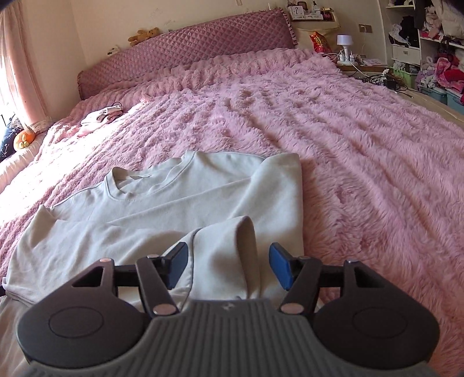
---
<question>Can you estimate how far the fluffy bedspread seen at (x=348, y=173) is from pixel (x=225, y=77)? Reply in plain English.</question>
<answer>My estimate is 116.9 centimeters.</answer>
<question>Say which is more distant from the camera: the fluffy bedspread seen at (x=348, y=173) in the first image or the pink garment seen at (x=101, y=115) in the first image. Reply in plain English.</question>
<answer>The pink garment is the farther one.</answer>
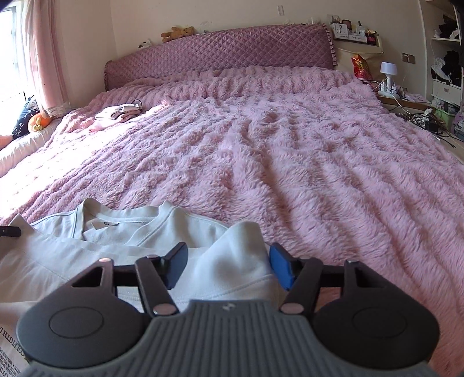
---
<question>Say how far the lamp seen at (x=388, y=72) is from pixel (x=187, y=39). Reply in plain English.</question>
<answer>roughly 143.2 centimeters</answer>
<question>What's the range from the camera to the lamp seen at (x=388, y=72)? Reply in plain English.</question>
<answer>74.0 centimeters or so.</answer>
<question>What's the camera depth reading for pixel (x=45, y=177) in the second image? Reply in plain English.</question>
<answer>It's 50.0 centimeters away.</answer>
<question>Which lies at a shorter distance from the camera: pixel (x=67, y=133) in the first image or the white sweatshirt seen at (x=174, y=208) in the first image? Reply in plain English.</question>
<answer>Going with the white sweatshirt seen at (x=174, y=208) in the first image.</answer>
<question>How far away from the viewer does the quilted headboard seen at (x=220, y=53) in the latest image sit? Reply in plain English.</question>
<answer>135.2 centimeters or so.</answer>
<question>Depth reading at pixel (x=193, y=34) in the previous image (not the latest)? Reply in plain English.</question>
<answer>Looks like 134.9 centimeters.</answer>
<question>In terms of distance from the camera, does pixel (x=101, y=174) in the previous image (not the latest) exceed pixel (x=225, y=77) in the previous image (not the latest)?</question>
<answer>No</answer>
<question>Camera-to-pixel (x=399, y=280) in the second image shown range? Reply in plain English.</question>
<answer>Roughly 13.0 centimeters.</answer>
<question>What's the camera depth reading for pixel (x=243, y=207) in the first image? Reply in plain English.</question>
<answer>I'd say 22.7 centimeters.</answer>
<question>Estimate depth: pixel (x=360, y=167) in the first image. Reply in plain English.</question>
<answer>23.0 centimeters.</answer>
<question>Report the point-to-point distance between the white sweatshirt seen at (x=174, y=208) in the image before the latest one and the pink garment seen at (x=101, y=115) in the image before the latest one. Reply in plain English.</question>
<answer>Around 111.5 centimeters, point to point.</answer>
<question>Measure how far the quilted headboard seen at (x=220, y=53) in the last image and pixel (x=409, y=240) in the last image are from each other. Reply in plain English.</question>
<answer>It comes to 163.2 centimeters.</answer>
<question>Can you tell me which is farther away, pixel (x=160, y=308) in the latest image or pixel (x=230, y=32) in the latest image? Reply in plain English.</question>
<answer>Pixel (x=230, y=32) in the latest image is the farther one.</answer>
